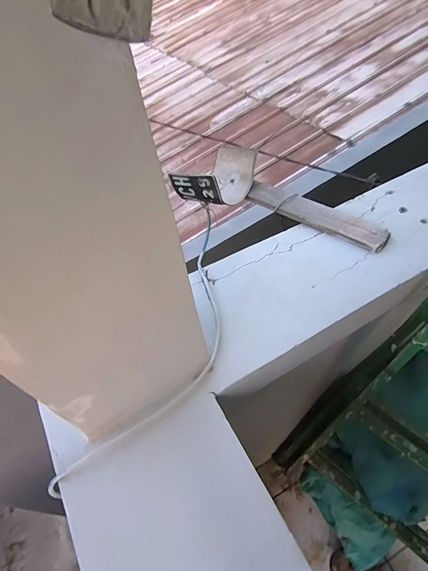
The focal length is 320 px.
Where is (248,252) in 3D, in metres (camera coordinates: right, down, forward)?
(0.066, -0.064, 0.625)

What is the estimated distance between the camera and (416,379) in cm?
94.0

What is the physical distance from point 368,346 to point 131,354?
0.612 metres

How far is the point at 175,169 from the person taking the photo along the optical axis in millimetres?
2601

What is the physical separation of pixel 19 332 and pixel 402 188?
0.758m

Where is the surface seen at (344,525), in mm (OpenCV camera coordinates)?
(398, 731, 983)

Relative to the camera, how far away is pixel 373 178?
1.287m

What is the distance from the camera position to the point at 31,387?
1.039ft

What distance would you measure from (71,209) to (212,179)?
16.69 inches

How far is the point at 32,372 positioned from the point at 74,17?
0.283 meters

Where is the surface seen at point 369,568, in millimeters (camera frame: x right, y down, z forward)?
(462, 841, 959)

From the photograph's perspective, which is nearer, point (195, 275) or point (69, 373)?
point (69, 373)

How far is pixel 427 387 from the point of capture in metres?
0.930

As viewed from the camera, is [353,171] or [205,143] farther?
[205,143]

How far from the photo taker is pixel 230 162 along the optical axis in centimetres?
76.1

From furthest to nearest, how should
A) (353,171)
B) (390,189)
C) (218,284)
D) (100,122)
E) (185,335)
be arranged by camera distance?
(353,171) → (390,189) → (218,284) → (185,335) → (100,122)

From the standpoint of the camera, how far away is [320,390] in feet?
2.884

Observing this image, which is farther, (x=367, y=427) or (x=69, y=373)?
(x=367, y=427)

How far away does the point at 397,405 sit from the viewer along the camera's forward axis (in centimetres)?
94.9

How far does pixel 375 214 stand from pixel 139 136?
22.89 inches

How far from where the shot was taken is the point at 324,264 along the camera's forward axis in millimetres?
589

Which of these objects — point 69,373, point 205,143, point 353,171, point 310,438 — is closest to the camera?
point 69,373

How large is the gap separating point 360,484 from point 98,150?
3.276 feet
